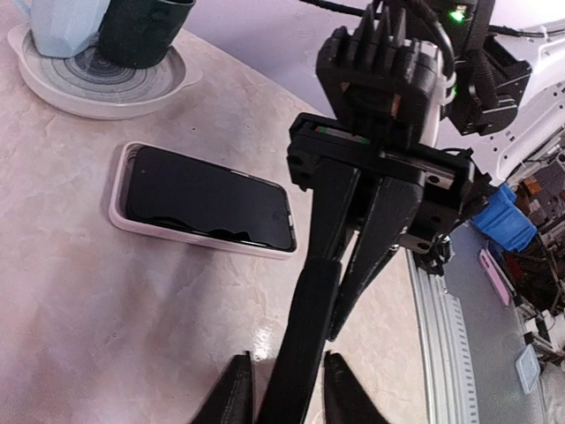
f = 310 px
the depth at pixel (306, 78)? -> 55.4 centimeters
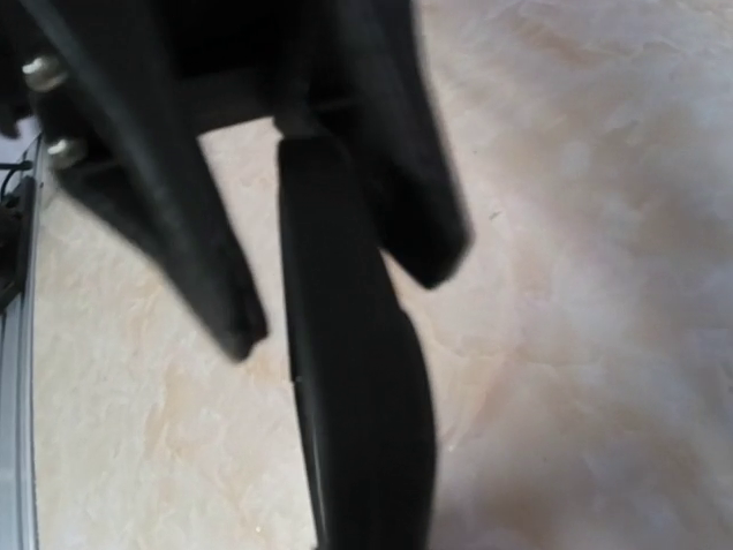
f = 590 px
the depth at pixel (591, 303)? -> 18.4 centimeters
